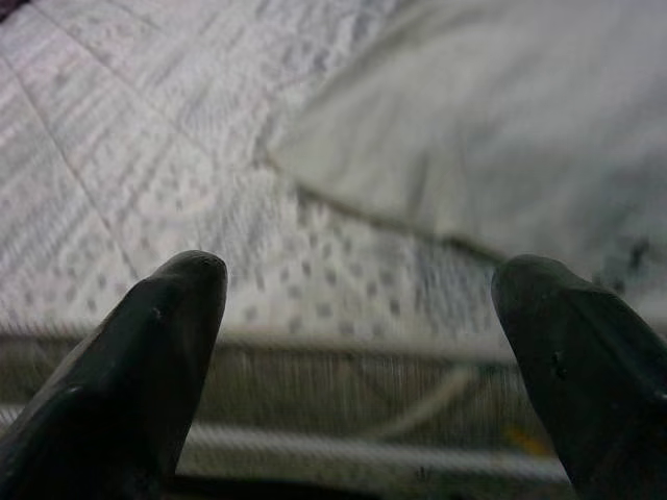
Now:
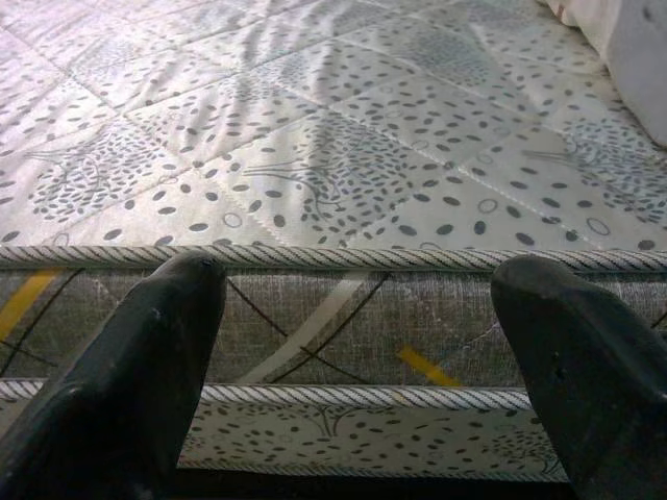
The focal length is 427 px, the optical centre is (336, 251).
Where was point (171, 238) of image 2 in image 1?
[302, 320]
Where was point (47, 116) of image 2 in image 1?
[171, 179]
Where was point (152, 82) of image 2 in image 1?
[256, 141]
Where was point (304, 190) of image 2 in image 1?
[412, 273]
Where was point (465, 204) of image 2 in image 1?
hidden
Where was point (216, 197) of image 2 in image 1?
[334, 278]
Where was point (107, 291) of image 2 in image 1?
[252, 365]
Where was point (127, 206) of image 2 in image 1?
[259, 284]
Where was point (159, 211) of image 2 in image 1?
[288, 292]
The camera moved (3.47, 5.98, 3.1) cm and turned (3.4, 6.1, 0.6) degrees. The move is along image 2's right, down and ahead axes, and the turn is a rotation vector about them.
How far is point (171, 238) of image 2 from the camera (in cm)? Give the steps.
In image 1: (302, 320)
Lens distortion: small
Without the rotation = (302, 320) rotated by (-3.4, -6.1, -0.6) degrees = (256, 348)
Parallax in y = 348 - 238 = 110 px
Pixels from centre = 348 - 251 = 97 px
Depth = (focal length × move down - pixels from centre × move ahead) / parallax = (427 × 5.98 - 97 × 3.1) / 110 = (2553.46 - 300.7) / 110 = 2252.76 / 110 = 20.5 cm
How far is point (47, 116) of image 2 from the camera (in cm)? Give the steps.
In image 1: (171, 179)
Lens distortion: small
Without the rotation = (171, 179) rotated by (-3.4, -6.1, -0.6) degrees = (117, 204)
Parallax in y = 204 - 116 = 88 px
Pixels from centre = 204 - 251 = -47 px
Depth = (focal length × move down - pixels from centre × move ahead) / parallax = (427 × 5.98 - (-47) × 3.1) / 88 = (2553.46 - (-145.7)) / 88 = 2699.16 / 88 = 30.7 cm
